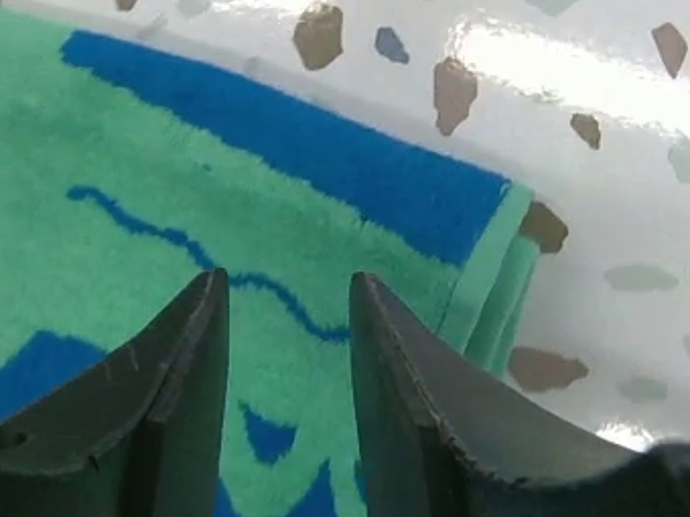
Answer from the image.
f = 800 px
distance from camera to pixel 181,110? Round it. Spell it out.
twenty centimetres

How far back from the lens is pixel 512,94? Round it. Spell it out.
twenty-one centimetres

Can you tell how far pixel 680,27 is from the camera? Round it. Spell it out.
twenty centimetres

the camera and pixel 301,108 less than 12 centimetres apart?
nope

